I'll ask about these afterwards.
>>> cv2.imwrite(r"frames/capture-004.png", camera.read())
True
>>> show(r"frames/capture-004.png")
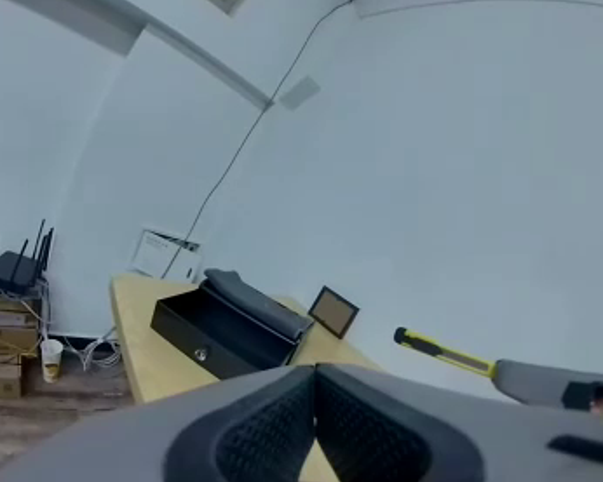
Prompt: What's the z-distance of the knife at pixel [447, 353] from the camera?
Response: That's 20.0 centimeters.

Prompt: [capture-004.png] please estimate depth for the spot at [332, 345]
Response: Maybe 70.7 centimeters.

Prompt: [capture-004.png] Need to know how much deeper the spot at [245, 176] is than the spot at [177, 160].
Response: About 23.9 centimeters further away.

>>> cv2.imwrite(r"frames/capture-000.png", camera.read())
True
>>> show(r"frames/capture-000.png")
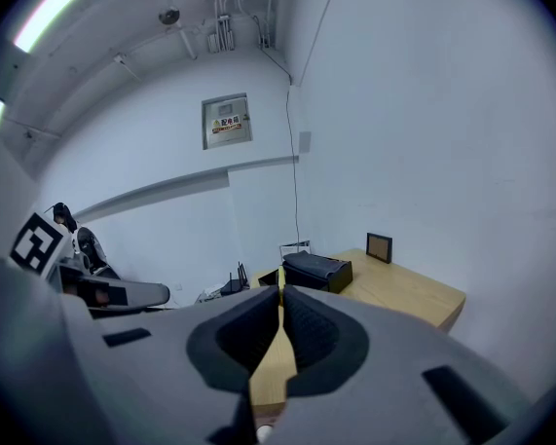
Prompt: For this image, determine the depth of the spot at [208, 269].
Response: The spot at [208, 269] sits about 139.3 centimeters away.

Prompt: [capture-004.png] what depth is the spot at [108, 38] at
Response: I'd say 74.9 centimeters.

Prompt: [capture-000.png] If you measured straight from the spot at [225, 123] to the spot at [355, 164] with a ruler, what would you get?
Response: Somewhere around 123.2 centimeters.

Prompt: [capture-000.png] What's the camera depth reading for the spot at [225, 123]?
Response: About 118.8 centimeters from the camera.

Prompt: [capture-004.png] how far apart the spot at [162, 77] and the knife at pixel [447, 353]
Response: Somewhere around 122.7 centimeters.

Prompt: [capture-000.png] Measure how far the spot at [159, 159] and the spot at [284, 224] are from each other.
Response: That's roughly 138.6 centimeters.

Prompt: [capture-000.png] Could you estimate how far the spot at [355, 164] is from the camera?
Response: Maybe 65.2 centimeters.

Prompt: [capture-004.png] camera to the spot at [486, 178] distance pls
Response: Estimated at 61.1 centimeters.

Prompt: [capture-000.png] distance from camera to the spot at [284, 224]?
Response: The depth is 133.4 centimeters.

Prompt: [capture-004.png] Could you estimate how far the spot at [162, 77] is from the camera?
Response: 88.3 centimeters, roughly.

